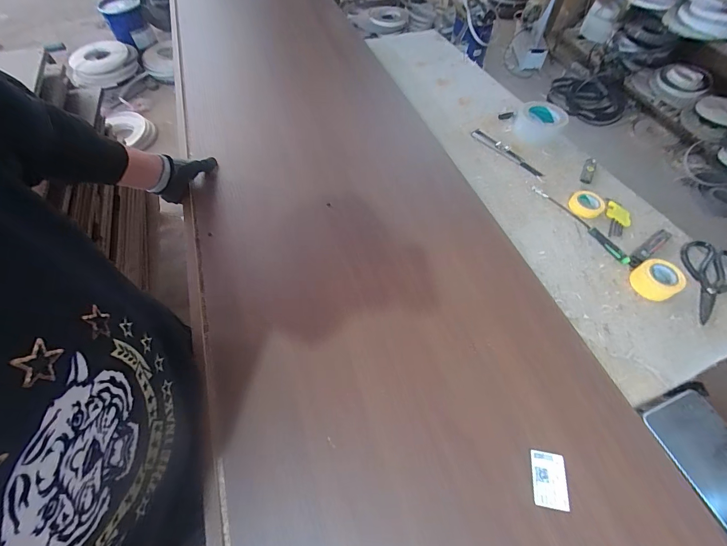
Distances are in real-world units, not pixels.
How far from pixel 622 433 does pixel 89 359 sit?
1.949ft

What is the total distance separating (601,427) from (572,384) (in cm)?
5.9

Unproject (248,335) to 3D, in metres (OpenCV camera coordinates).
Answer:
(-0.181, 0.099, 0.521)

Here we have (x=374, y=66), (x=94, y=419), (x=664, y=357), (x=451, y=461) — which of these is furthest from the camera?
(x=374, y=66)

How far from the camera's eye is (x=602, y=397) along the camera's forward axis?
45.7 centimetres

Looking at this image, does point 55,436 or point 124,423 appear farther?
point 124,423

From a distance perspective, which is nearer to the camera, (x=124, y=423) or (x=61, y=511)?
(x=61, y=511)

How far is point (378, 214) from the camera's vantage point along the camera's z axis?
2.167 ft

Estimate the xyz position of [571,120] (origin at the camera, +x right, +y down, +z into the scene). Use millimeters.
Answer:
(1474, -1075, 2335)

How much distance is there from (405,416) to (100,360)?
0.377m

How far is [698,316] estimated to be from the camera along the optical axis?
544 millimetres

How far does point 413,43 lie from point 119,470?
1238mm

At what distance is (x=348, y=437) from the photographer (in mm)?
473

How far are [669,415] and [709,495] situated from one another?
0.091 meters

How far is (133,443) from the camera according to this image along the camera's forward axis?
0.952 feet

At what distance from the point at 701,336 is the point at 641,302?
0.090m

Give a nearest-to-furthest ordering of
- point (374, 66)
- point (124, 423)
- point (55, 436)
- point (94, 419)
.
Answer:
point (55, 436)
point (94, 419)
point (124, 423)
point (374, 66)

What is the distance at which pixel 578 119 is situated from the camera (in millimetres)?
2317

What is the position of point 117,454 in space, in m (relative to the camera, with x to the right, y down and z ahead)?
(-0.201, 0.148, 0.268)

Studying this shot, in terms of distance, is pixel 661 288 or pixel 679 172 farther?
pixel 679 172

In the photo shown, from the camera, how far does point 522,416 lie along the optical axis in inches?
18.04

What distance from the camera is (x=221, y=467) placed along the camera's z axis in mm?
426

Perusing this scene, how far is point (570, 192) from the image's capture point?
0.702 m
